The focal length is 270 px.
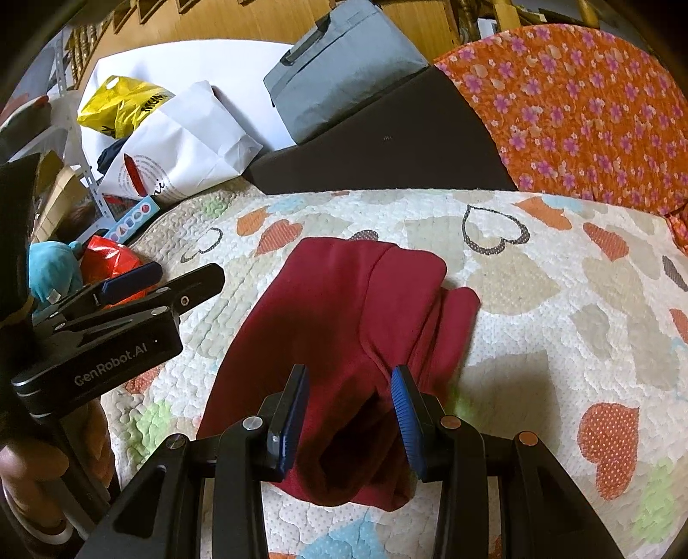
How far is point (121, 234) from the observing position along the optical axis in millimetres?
482

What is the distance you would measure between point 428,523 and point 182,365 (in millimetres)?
329

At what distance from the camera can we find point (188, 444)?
6.5 centimetres

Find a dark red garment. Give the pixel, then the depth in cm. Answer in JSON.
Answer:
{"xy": [344, 310], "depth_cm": 24.1}

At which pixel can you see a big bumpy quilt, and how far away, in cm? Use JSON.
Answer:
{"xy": [538, 275], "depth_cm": 25.4}

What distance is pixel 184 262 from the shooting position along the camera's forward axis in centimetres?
48.2

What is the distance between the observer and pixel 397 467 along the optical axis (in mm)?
151

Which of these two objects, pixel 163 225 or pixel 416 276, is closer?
pixel 416 276

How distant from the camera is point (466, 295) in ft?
0.794

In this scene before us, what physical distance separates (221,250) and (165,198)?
319 mm

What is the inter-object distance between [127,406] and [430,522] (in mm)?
364

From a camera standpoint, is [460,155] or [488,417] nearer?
[488,417]

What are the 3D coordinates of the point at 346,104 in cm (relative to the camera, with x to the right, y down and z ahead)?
(0.3, -40.1, 42.9)

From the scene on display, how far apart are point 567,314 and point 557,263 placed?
0.083 m

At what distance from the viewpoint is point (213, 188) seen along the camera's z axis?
0.623 meters

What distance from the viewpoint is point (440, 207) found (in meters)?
0.395

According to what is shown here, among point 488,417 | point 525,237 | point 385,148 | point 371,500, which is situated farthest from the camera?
point 385,148

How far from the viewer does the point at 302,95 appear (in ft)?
1.477

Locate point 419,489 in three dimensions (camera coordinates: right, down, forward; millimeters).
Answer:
(54, 136, 155)
